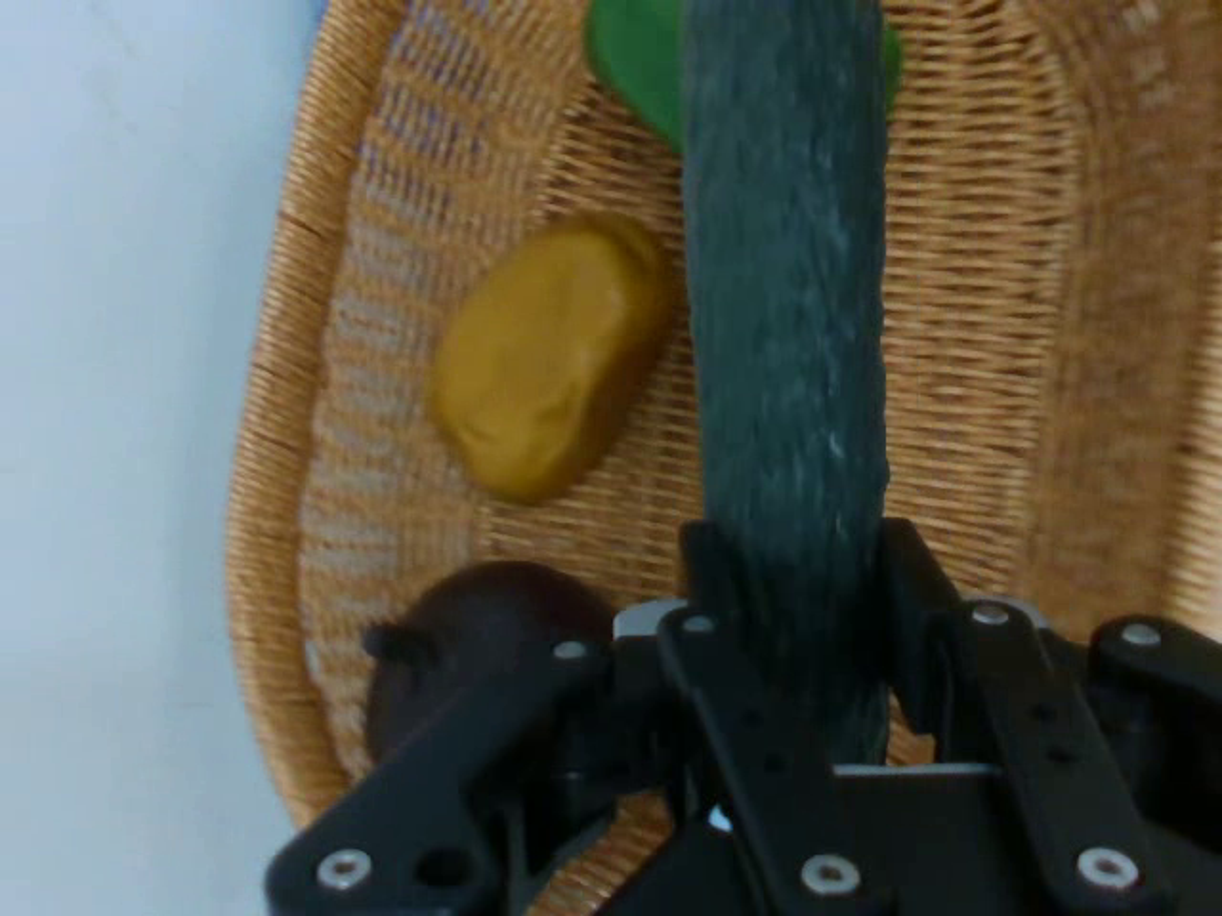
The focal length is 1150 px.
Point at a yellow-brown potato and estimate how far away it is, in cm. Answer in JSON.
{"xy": [550, 361], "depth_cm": 30.1}
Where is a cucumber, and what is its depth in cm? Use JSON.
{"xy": [787, 325], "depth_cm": 17.6}
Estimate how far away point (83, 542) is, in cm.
37.5
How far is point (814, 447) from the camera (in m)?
0.178
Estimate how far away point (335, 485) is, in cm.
34.0
